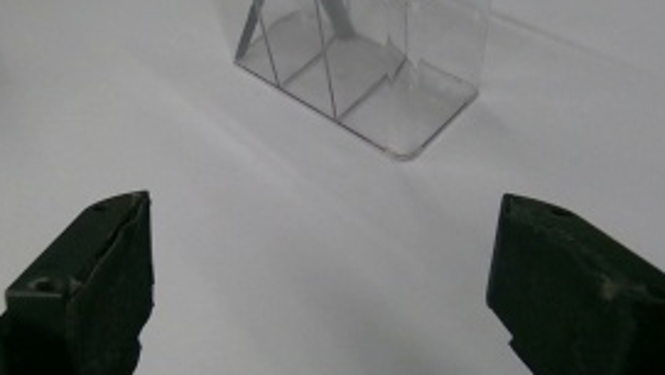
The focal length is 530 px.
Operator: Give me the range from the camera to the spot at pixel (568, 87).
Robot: 26.0 centimetres.
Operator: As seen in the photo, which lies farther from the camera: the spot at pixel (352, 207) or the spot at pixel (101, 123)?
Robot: The spot at pixel (101, 123).
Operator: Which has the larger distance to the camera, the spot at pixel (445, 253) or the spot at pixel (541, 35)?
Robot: The spot at pixel (541, 35).
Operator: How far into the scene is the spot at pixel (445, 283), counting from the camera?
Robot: 21.0 centimetres.
